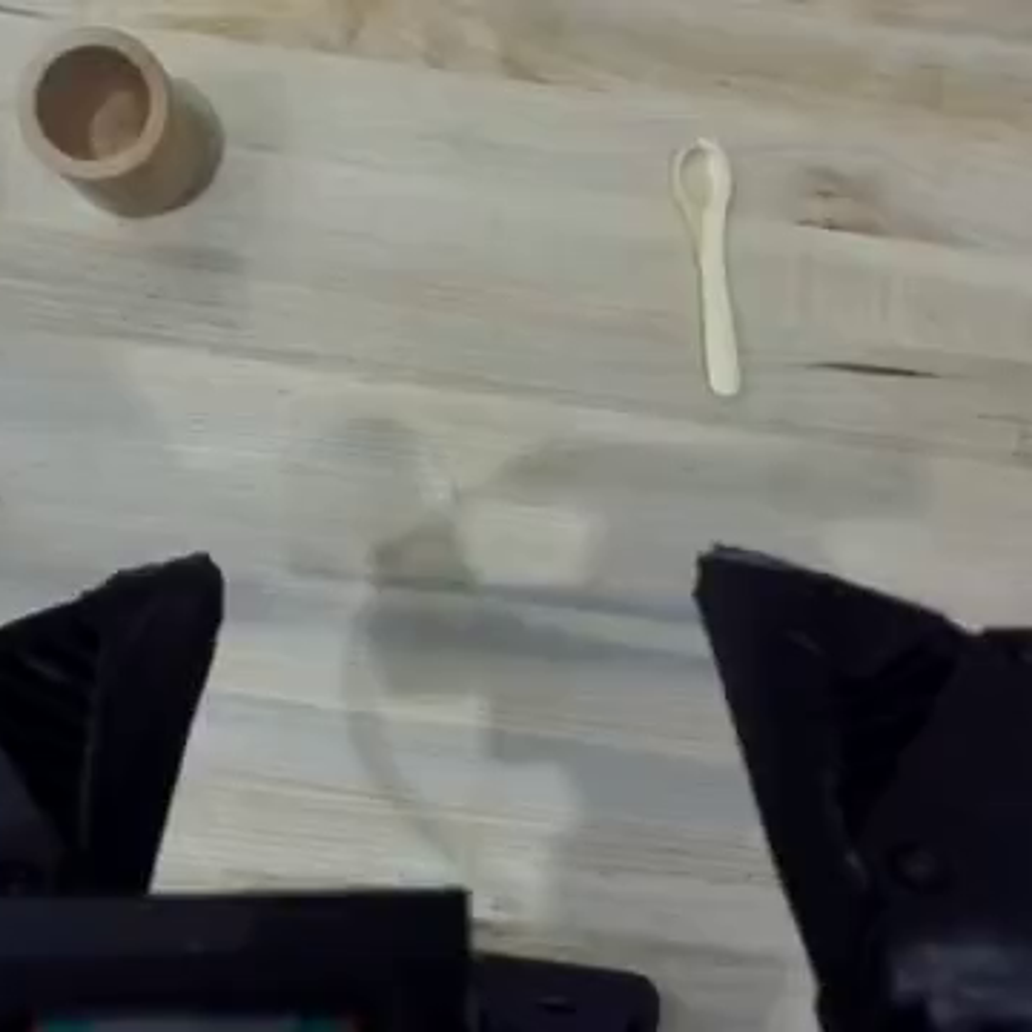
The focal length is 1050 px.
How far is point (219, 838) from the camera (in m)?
0.461
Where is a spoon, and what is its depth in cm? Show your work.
Pixel: (712, 262)
Endpoints: (700, 138), (711, 390)
Span in the image = sqrt((711 - 700)^2 + (390 - 138)^2) = 252 px
Real span ≈ 11.0 cm
Depth = focal length * real span / span in the image = 1050 * 11.0 / 252 = 45.8 cm
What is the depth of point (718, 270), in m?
0.457
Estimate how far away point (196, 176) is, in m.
0.446
